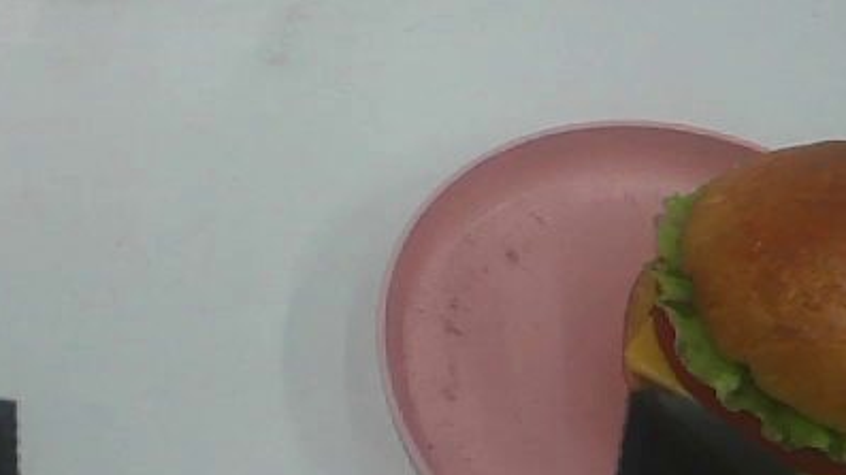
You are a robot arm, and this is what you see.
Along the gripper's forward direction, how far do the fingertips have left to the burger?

Approximately 17.3 cm.

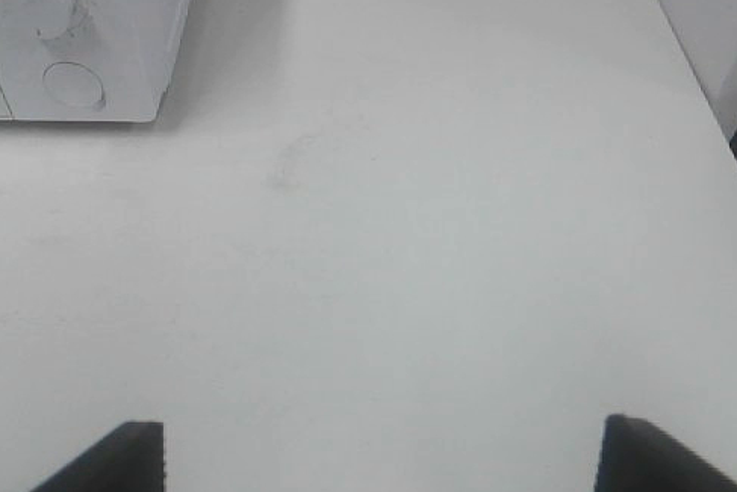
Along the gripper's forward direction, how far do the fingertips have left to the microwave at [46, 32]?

Approximately 34.9 cm.

